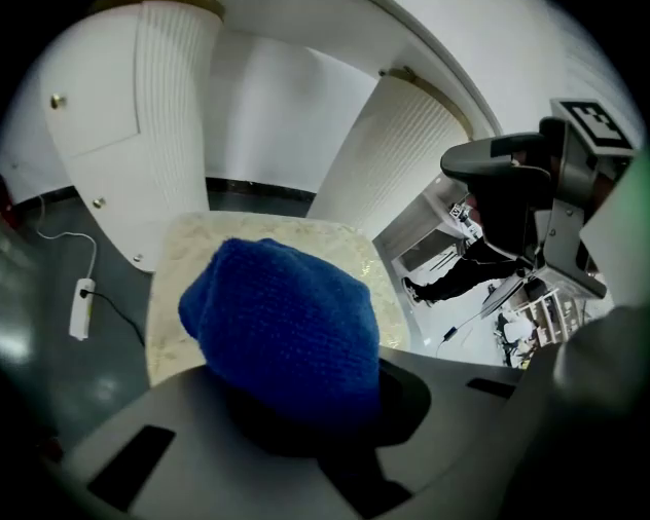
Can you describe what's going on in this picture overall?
A wide, fisheye-style view looks past a grey gripper at a fuzzy blue item in front of a pale, marbled-looking surface. White rounded cabinets with ribbed sides stand behind it on a dark floor, with a white power strip to the left. On the right there is dark and grey equipment, and a person's leg in dark clothing seems to show beyond it.
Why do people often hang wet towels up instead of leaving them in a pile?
So they dry faster and don't smell musty.
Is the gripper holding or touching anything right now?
Yes, it appears to be holding a fuzzy blue fabric item.
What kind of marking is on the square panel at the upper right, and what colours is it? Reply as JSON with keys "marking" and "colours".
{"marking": "blocky square pattern, like a fiducial marker", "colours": ["black", "white"]}
depth from camera for the point seen at (186, 259)
[centimeters] Roughly is fine.
14
